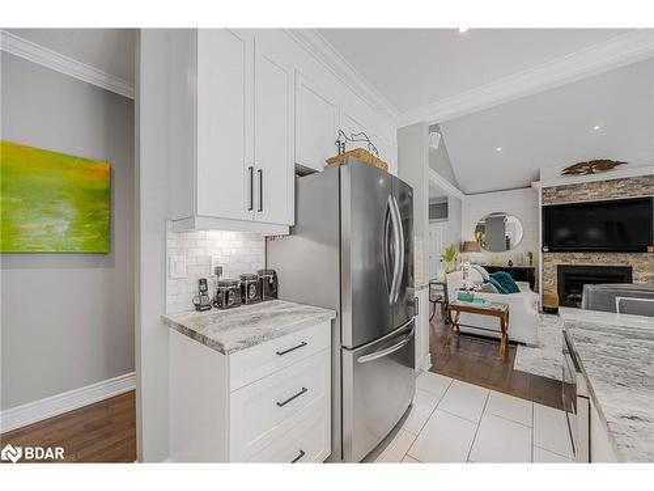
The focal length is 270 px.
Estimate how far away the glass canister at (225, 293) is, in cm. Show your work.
Edge pixels: (226, 278), (226, 308)
Real span: about 17.9 cm
Span in pixels = 308 - 278 = 30 px
Depth = focal length * real span / span in pixels = 270 * 17.9 / 30 = 161.1 cm
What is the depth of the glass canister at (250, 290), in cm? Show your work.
Edge pixels: (250, 273), (250, 304)
Real span: about 19.6 cm
Span in pixels = 304 - 273 = 31 px
Depth = focal length * real span / span in pixels = 270 * 19.6 / 31 = 170.7 cm
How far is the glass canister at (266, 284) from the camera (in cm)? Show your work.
Edge pixels: (266, 268), (271, 299)
Real span: about 21.2 cm
Span in pixels = sqrt((271 - 266)^2 + (299 - 268)^2) = 31 px
Depth = focal length * real span / span in pixels = 270 * 21.2 / 31 = 184.6 cm
